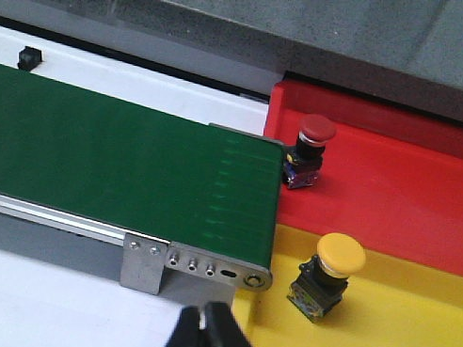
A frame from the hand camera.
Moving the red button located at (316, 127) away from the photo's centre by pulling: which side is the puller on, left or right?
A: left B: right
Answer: B
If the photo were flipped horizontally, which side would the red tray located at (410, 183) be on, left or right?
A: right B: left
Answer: B
